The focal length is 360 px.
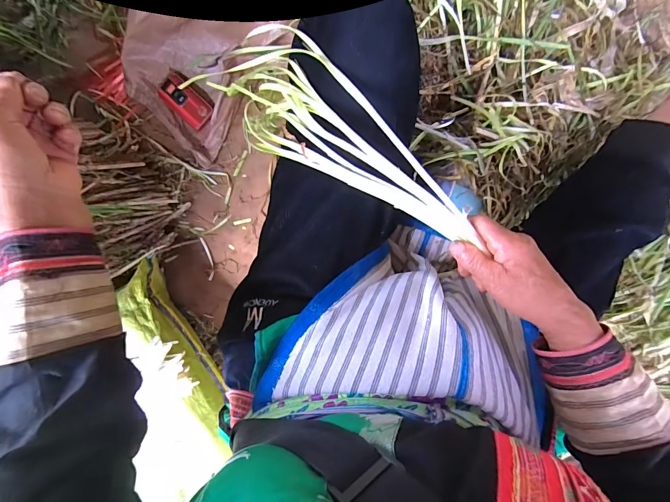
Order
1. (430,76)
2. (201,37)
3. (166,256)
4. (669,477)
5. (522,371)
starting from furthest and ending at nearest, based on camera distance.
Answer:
(166,256), (201,37), (430,76), (522,371), (669,477)

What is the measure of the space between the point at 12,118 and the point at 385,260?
359mm

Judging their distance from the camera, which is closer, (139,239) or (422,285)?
(422,285)

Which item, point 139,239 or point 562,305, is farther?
point 139,239

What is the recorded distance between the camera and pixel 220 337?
0.39 metres

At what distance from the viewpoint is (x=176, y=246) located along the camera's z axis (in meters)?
0.76

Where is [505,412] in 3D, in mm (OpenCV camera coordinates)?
(139, 132, 295)

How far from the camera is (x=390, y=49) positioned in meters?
0.36

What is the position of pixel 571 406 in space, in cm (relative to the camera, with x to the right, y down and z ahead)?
(20.4, 13.4, 31.1)

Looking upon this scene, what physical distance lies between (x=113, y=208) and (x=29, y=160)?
39.8 cm

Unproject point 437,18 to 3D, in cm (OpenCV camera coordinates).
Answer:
(15.6, -35.4, 55.0)

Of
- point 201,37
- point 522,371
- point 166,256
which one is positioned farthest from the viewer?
point 166,256

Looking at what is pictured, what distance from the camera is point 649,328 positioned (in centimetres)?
63.0

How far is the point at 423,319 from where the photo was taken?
0.32 meters

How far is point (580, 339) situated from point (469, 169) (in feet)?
0.95

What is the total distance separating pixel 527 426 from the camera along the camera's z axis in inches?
12.21

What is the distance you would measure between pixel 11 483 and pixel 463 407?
12.11 inches

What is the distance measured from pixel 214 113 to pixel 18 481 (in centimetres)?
64.5

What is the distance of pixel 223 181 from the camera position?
29.10 inches

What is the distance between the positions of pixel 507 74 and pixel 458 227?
392mm

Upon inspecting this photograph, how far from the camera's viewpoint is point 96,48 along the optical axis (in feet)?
2.34

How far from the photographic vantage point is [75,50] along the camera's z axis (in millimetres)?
708

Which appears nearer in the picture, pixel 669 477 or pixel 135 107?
pixel 669 477
